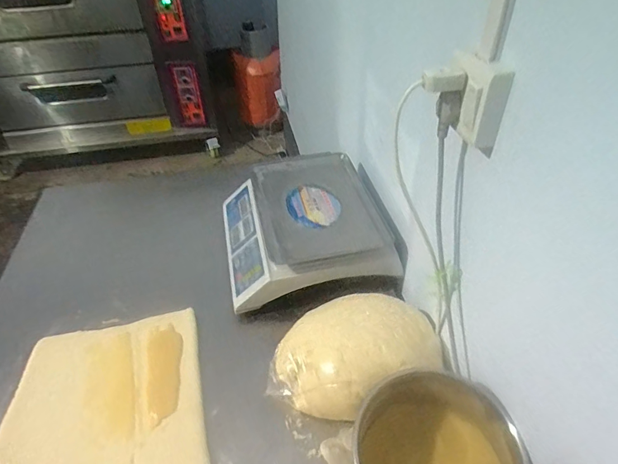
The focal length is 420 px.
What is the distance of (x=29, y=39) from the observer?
2.247 m

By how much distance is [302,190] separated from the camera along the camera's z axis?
92.2cm

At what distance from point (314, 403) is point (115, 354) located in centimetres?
36.9

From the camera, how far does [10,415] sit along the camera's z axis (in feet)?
2.177

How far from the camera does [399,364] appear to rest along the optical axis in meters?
0.607

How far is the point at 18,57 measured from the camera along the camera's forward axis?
229.6 cm

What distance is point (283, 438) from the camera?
63.2 centimetres

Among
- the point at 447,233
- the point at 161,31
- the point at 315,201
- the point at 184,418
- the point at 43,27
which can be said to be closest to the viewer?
the point at 447,233

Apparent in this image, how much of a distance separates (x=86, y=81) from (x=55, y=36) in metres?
0.265

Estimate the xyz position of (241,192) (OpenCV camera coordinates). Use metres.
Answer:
(-0.157, -0.093, 0.982)

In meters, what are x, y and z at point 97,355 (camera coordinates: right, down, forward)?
(-0.373, 0.217, 0.743)

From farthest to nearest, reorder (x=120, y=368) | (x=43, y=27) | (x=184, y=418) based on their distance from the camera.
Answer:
(x=43, y=27)
(x=120, y=368)
(x=184, y=418)

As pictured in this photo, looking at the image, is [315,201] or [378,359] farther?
[315,201]

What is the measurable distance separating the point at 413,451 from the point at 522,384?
0.174m

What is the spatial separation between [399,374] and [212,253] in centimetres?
81.4

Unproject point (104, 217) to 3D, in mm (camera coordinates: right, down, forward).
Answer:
(-570, -41, 1176)

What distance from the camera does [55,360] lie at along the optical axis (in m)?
0.739

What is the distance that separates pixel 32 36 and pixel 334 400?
255.3cm

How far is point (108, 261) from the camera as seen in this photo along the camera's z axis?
1.155 metres

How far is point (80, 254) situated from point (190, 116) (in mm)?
1718

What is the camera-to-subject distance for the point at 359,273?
31.43 inches

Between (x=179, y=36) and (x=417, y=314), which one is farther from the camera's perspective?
(x=179, y=36)

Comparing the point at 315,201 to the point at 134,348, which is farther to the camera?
the point at 315,201
